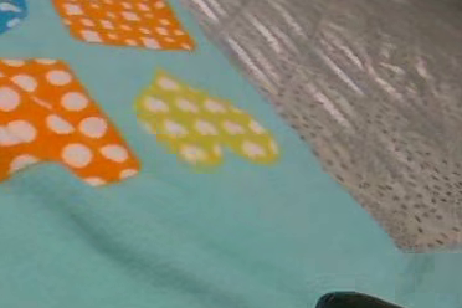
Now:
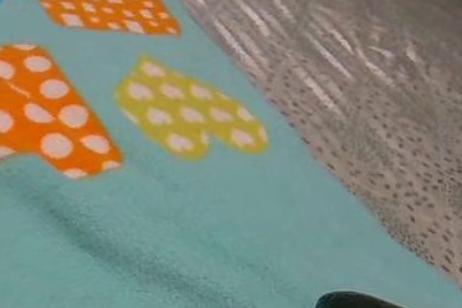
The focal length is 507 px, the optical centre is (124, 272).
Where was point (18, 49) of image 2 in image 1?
[40, 63]
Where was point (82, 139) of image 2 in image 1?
[101, 149]
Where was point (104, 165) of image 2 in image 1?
[123, 174]
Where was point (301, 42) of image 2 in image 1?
[312, 59]
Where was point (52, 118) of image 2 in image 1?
[73, 129]
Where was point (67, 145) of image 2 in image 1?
[87, 155]
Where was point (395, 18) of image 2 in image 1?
[405, 35]
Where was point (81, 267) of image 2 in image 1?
[100, 269]
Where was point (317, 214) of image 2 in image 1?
[326, 223]
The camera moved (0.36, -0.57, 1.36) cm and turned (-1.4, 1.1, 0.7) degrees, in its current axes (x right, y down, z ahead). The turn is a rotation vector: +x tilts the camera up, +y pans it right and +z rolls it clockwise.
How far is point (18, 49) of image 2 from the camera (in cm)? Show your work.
In image 1: (40, 63)
Lens distortion: small
With the camera's turn undone = (40, 63) rotated by (1.4, -1.1, -0.7) degrees = (26, 49)
Disparity in x = 26 - 18 = 8 px, too small to triangulate
Depth ≈ 35.9 cm
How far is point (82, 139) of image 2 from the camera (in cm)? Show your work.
In image 1: (101, 149)
Lens distortion: small
With the camera's turn undone = (101, 149) rotated by (1.4, -1.1, -0.7) degrees = (89, 136)
Disparity in x = 89 - 82 = 7 px, too small to triangulate
Depth ≈ 31.9 cm
